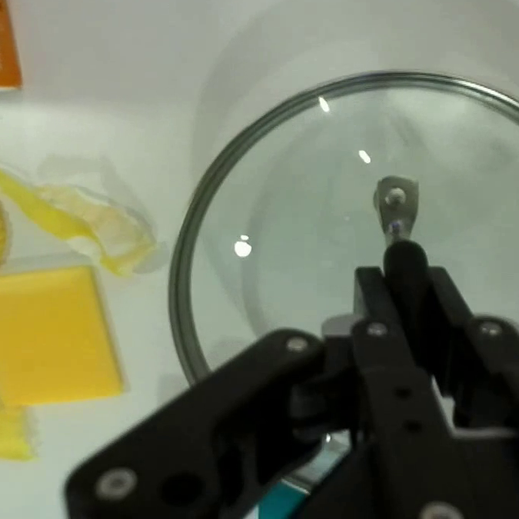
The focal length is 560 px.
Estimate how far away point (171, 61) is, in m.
0.23
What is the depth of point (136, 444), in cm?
9.1
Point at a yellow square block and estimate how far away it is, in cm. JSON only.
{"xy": [37, 314], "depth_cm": 26.6}
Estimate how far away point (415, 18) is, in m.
0.21
